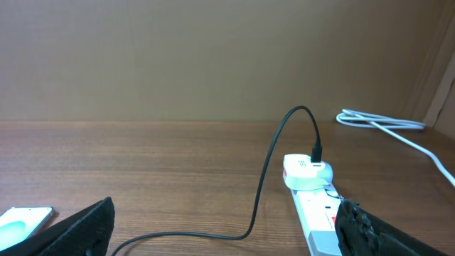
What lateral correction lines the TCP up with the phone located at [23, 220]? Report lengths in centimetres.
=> Roughly 27.7cm left for the phone located at [23, 220].
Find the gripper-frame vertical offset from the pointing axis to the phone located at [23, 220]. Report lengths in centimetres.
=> Shift 17.3cm down.
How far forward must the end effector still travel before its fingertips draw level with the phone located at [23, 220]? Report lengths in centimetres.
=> 15.7cm forward.
